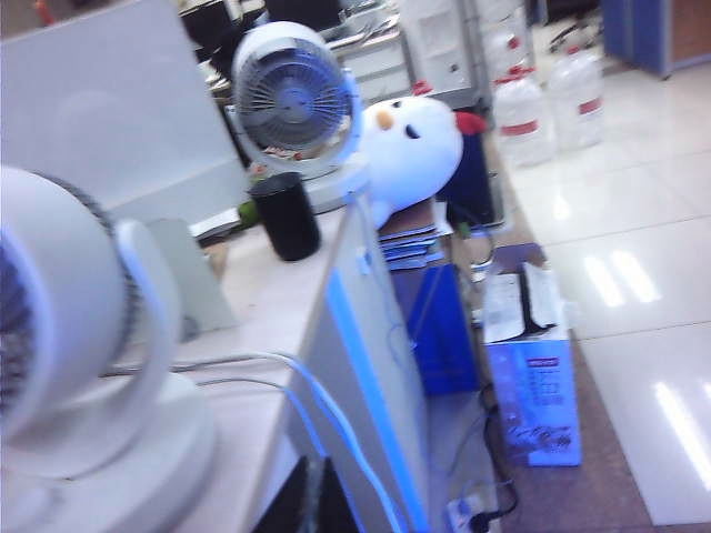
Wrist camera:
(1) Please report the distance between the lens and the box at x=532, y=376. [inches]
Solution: ~43.1 in
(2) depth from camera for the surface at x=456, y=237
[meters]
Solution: ~1.489 m
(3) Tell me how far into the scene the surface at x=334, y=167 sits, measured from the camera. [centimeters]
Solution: ~98.5 cm
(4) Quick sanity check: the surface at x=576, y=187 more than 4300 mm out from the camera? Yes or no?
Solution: no
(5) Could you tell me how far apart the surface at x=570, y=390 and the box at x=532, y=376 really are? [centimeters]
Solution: ~8.3 cm
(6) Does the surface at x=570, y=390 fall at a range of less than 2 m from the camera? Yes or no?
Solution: yes
